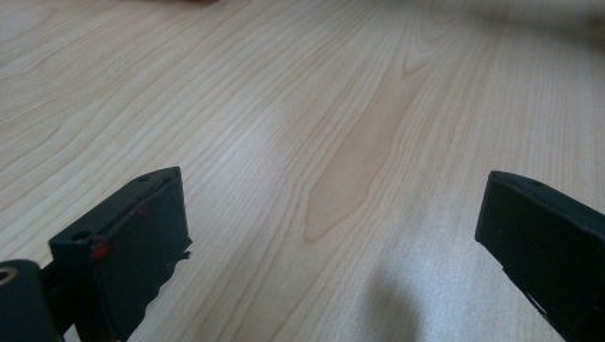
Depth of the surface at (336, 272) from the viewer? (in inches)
4.6
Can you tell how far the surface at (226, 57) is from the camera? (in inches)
7.5
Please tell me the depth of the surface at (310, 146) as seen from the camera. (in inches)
6.0
